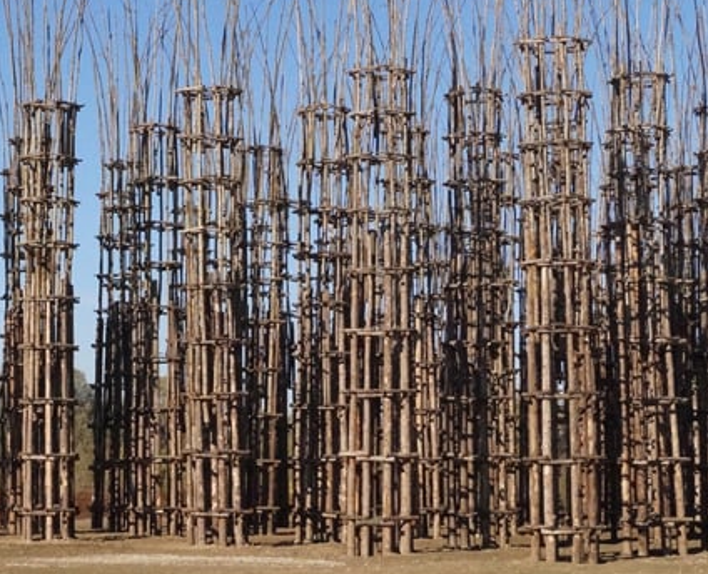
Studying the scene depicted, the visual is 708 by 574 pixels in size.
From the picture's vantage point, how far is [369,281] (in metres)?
27.8

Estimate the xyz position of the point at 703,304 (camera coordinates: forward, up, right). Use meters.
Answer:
(31.15, -0.30, 6.05)

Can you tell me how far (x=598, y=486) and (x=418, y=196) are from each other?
6004 millimetres

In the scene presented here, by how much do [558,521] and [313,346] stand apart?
6428 mm

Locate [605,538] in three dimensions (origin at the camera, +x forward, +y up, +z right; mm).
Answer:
(32742, -4556, 4555)

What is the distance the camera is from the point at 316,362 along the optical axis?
32606 millimetres

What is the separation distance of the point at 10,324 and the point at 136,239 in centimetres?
299

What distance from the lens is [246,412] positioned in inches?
1241

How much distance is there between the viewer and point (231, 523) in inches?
1214

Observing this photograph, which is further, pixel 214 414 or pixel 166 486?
pixel 166 486

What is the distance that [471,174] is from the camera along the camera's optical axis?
105ft

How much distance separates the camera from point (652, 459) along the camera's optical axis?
28.0m

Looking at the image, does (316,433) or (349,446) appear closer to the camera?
(349,446)

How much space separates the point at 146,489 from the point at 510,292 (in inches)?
314

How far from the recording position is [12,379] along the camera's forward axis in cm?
3508

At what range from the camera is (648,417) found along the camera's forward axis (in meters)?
28.2

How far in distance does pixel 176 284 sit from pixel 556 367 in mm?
8426

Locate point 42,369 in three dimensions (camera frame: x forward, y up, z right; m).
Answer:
(31.12, -1.41, -5.32)

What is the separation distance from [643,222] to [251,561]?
8.26 m

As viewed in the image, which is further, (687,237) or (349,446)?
(687,237)

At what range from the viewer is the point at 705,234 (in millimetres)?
31043
